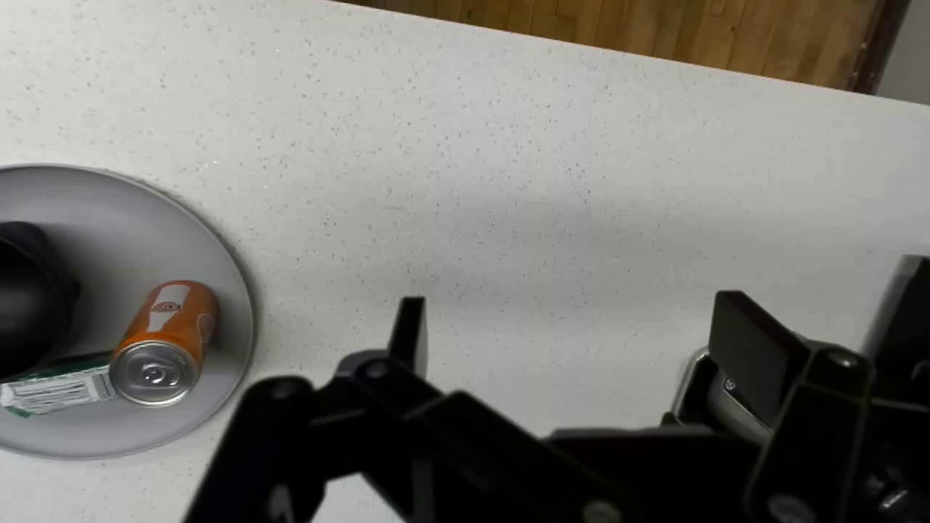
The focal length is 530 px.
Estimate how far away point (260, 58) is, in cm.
41.0
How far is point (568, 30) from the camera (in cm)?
152.2
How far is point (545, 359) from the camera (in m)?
0.578
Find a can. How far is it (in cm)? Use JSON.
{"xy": [156, 365], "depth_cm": 36.6}
